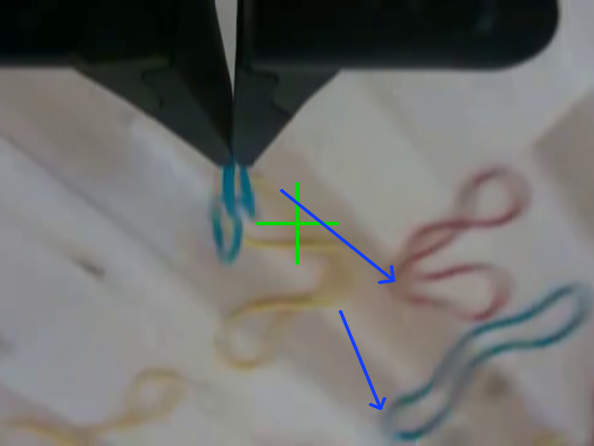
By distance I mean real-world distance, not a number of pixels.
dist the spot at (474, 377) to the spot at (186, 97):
26 centimeters
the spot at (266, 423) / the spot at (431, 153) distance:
17 centimeters
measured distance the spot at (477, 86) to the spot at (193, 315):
18 centimeters
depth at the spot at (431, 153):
20 centimeters
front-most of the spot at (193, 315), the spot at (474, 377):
The spot at (193, 315)
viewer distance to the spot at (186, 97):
7 centimeters
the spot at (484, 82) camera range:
20 centimeters
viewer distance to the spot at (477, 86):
20 centimeters
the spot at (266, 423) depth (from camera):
23 centimeters
